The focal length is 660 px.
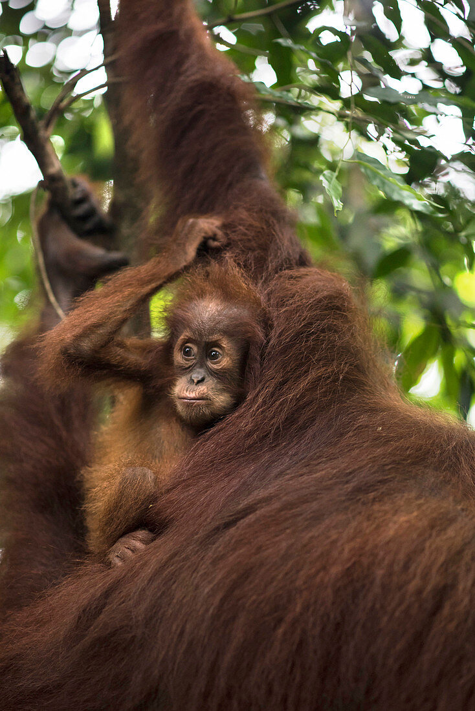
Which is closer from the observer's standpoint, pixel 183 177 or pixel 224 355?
pixel 224 355

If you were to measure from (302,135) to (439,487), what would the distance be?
8.61 feet

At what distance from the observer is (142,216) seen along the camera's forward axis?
3268 mm

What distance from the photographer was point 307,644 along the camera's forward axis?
1.62m

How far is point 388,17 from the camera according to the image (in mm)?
2586

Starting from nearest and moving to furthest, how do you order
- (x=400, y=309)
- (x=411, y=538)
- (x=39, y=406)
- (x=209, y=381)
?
1. (x=411, y=538)
2. (x=209, y=381)
3. (x=39, y=406)
4. (x=400, y=309)

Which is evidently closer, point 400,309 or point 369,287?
point 369,287

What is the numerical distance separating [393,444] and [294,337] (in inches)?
19.3

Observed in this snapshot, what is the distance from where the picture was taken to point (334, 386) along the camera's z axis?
215 cm

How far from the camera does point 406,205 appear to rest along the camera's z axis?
2518mm

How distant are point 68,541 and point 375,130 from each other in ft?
6.94

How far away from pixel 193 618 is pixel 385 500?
0.60m

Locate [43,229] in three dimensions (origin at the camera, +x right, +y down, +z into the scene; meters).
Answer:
(-0.99, -0.64, 3.40)

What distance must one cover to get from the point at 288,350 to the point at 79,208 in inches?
66.2

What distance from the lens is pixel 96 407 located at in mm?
3189

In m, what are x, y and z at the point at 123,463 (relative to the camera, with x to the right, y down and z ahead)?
(-0.40, 0.38, 2.37)

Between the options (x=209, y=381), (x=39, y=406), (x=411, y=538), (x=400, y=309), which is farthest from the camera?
(x=400, y=309)

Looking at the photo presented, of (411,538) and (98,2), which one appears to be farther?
(98,2)

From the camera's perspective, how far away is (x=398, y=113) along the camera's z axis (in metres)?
2.77

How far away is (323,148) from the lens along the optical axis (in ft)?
13.8

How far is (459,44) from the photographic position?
260 centimetres

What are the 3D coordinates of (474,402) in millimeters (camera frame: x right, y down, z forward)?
(1181, 234, 3320)

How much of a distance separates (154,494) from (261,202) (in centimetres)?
134
